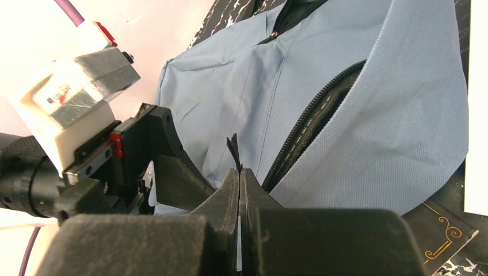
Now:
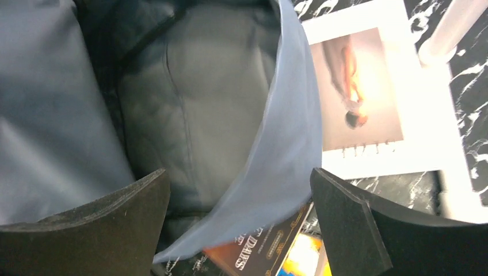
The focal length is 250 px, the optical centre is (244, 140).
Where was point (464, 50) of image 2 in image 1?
out of view
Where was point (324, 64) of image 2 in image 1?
out of view
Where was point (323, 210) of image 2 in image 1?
on the gripper
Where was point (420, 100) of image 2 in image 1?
out of view
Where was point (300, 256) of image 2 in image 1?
out of view
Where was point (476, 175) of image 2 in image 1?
out of view
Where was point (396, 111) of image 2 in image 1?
out of view
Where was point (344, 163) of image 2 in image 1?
out of view
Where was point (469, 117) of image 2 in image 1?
out of view
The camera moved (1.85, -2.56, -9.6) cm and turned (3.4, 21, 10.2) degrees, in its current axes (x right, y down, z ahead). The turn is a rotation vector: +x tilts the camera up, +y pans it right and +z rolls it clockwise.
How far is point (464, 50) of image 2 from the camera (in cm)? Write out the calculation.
Same point in image 1: out of view, so can't triangulate
Depth ≈ 30.9 cm
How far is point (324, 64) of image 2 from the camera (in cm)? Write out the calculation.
Same point in image 1: out of view, so can't triangulate
Depth ≈ 33.0 cm
